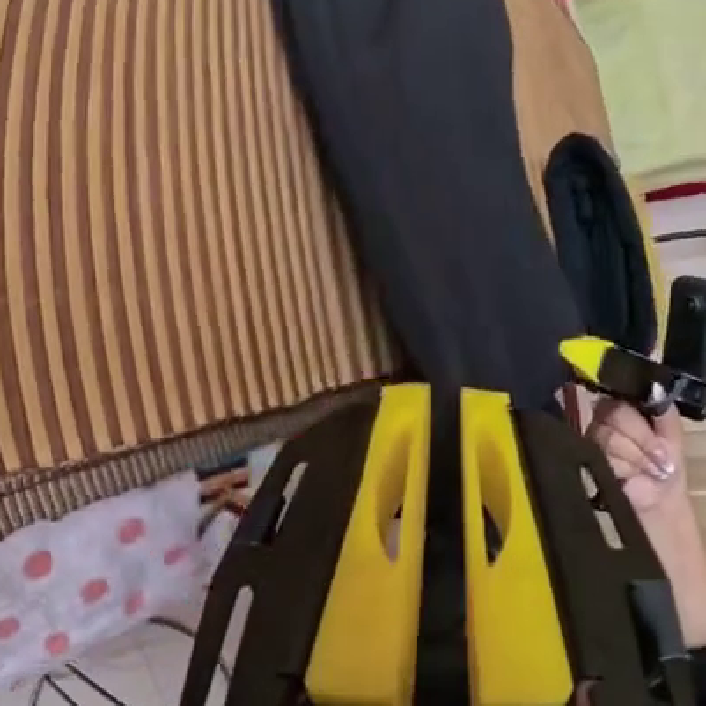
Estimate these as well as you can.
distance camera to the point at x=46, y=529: 12 cm
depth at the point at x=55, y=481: 12 cm
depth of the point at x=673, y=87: 154 cm
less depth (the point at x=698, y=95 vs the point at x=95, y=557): the point at x=95, y=557
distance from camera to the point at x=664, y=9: 148 cm
